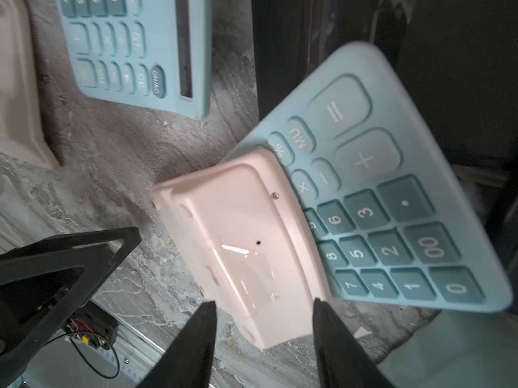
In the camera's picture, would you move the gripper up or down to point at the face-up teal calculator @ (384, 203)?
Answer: Up.
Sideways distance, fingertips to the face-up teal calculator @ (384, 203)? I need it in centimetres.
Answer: Right 5.0 cm.
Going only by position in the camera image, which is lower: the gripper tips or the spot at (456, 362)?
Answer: The spot at (456, 362).
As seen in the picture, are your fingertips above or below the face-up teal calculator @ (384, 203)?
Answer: Below.
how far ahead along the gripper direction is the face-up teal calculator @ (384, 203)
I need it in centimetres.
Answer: 2.0 cm.
